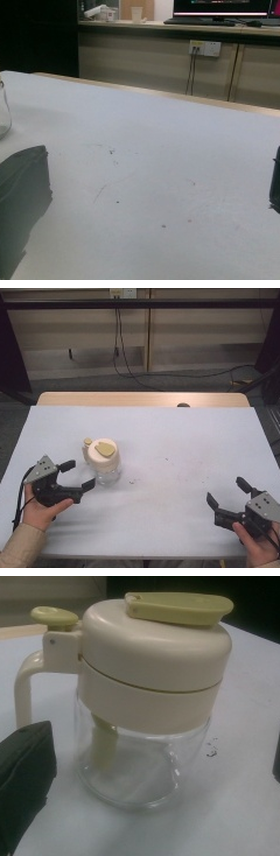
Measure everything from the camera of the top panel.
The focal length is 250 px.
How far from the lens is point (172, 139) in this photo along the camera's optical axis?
33.0 cm

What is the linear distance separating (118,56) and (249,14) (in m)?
0.825

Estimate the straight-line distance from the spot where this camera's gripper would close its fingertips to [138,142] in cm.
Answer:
20.7

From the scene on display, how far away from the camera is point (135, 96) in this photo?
484 millimetres

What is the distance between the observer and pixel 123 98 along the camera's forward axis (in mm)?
472

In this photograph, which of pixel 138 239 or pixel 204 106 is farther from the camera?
pixel 204 106

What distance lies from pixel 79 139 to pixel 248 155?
0.205 meters

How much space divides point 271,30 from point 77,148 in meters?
1.332

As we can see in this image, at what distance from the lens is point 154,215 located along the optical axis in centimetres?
20.9

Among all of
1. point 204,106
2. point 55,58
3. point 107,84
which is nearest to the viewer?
point 204,106

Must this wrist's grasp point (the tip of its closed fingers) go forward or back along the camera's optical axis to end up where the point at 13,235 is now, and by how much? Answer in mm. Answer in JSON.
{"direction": "back", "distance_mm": 44}

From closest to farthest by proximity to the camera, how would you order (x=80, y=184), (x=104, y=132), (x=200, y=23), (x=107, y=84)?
(x=80, y=184)
(x=104, y=132)
(x=107, y=84)
(x=200, y=23)

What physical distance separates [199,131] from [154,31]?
1.288 metres

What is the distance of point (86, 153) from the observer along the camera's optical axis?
0.962 feet

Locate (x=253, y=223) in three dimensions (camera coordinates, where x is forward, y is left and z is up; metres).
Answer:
(0.203, -0.091, -0.067)

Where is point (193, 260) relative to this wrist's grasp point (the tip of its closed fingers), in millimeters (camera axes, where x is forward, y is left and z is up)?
(59, -29, -73)

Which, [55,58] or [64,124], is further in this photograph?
[55,58]

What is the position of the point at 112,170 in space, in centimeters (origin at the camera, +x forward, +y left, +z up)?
(26.3, 2.9, -3.2)

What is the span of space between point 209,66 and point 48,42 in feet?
2.883

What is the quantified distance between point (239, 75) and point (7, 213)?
60.49 inches

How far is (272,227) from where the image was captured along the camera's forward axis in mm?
199

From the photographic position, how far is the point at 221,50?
1403 mm

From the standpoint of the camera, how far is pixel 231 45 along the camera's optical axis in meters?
1.378

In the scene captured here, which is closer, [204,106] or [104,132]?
[104,132]

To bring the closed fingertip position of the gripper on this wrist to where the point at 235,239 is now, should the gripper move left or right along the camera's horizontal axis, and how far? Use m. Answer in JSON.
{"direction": "right", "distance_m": 0.063}

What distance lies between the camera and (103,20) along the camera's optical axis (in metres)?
1.743

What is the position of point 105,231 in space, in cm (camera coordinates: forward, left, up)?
(19.2, 2.6, -7.0)
